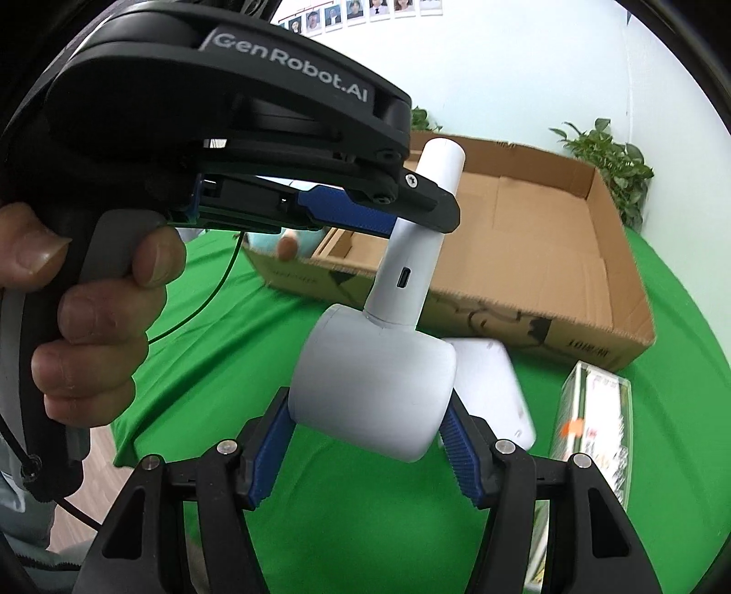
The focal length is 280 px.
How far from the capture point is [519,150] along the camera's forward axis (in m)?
0.36

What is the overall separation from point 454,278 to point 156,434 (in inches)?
13.00

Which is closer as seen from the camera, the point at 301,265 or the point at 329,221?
the point at 329,221

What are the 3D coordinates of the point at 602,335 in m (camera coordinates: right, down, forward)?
(0.212, 0.015, 0.183)

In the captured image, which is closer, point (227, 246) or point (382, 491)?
point (382, 491)

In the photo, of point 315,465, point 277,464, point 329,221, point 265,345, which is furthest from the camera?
point 265,345

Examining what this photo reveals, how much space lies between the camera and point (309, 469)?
0.589 ft

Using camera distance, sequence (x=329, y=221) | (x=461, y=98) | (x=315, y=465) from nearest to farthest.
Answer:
(x=329, y=221), (x=315, y=465), (x=461, y=98)

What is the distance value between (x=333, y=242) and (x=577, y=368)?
271mm

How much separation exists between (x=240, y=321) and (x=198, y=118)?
26.2 cm

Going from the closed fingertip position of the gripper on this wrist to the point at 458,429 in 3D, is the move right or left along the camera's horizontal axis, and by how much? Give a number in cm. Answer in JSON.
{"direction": "right", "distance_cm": 3.2}

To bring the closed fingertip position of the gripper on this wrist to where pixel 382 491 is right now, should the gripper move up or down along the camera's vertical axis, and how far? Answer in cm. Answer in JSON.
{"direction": "down", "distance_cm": 8.1}

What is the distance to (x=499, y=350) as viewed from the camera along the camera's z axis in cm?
23.3

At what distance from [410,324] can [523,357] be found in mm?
191

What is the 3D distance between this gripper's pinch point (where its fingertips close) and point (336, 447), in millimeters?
89

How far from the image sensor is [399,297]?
0.11 m

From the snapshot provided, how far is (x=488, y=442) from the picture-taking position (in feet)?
0.26

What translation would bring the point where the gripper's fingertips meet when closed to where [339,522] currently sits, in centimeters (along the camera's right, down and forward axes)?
(-1.8, 9.8, 2.1)

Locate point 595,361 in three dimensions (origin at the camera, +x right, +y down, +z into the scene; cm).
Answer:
(23.0, 4.2, 20.6)

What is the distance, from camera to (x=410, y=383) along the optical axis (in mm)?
100

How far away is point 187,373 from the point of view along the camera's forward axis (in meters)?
0.23

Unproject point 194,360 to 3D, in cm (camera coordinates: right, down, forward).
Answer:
(-16.8, 4.1, 23.8)

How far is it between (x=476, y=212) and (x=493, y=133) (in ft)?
3.18

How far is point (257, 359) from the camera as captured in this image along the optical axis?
0.25 meters

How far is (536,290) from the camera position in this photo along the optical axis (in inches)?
9.76

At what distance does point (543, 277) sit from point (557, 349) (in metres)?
0.08

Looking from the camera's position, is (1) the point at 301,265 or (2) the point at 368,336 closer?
(2) the point at 368,336
